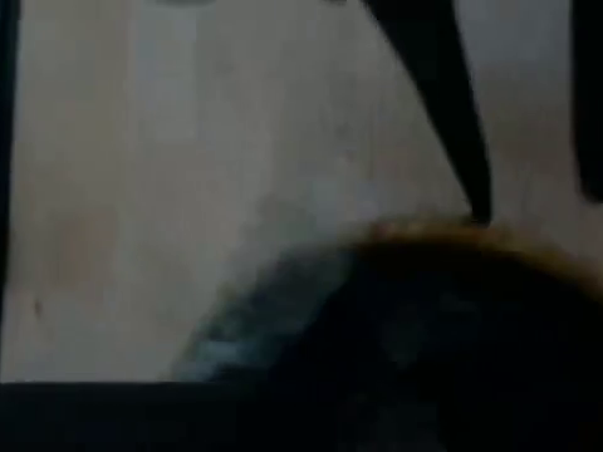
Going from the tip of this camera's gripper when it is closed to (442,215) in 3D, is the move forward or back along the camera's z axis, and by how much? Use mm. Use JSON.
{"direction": "forward", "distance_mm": 69}

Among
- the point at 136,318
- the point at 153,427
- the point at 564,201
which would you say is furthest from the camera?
the point at 136,318

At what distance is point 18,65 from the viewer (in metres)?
0.261

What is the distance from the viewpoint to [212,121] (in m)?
0.216

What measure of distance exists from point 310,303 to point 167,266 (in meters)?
0.077

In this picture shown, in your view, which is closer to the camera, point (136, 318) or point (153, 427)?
point (153, 427)

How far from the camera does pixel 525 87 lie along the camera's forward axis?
173mm

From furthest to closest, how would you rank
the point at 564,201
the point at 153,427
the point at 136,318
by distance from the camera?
1. the point at 136,318
2. the point at 564,201
3. the point at 153,427

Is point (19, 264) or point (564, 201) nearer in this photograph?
point (564, 201)

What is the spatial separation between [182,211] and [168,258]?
0.025 metres

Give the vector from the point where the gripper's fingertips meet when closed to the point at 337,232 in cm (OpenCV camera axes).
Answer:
(-0.3, -1.6, 8.2)

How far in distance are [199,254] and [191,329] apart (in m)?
0.037

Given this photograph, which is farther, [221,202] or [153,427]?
[221,202]

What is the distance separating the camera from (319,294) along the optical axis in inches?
7.41

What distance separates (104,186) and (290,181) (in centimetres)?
10.6

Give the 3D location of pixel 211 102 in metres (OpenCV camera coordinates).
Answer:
(-0.046, -0.065, 0.217)

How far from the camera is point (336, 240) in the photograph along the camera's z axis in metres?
0.189

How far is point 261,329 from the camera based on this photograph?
0.194 metres

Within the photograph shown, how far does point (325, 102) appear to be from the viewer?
0.199 metres

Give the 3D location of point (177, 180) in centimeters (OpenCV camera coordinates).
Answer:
(-6.3, -2.4, 21.7)

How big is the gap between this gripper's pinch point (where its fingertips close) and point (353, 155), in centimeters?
9.9

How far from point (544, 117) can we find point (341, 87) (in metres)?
0.094

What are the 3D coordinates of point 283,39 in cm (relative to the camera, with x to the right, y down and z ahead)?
(-0.9, -9.6, 21.0)

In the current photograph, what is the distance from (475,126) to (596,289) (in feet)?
0.363

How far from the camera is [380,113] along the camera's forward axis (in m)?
0.190

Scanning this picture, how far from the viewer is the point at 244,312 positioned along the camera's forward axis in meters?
0.198

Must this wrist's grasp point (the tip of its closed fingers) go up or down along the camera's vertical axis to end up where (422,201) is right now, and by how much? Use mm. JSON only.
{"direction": "up", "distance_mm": 30}
